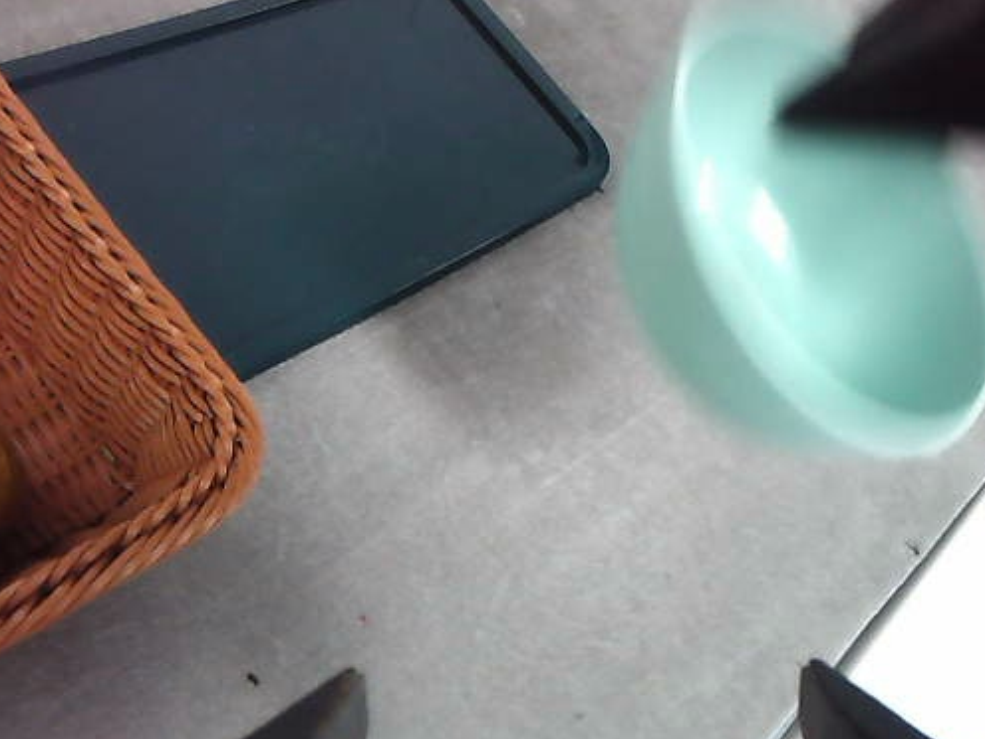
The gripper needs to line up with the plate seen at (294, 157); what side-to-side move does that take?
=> left 131 millimeters
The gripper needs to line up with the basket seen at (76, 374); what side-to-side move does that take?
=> left 176 millimeters
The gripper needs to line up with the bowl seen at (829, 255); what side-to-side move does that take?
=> right 84 millimeters
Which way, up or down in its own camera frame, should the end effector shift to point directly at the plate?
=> up
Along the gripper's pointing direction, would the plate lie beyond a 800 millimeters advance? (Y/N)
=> N
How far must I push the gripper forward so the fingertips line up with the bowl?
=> 220 millimeters
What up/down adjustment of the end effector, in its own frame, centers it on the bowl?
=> up 32 millimeters
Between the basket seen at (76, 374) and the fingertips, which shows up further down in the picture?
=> the fingertips
